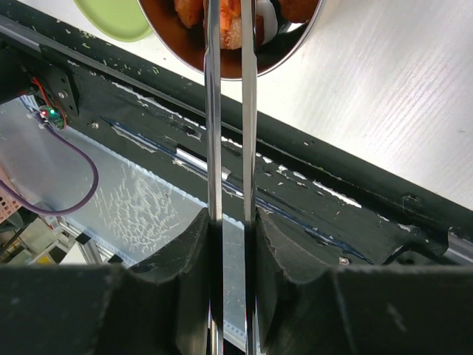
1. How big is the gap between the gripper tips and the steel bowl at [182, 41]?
11.5cm
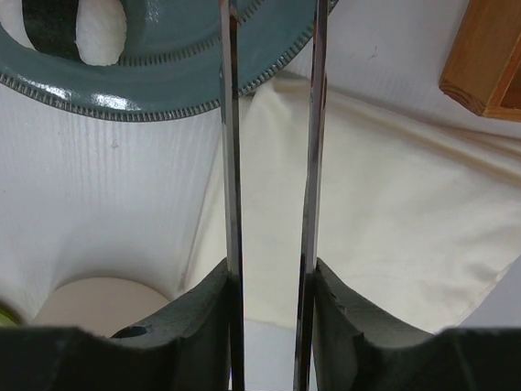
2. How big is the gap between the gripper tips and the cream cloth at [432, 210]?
14.0cm
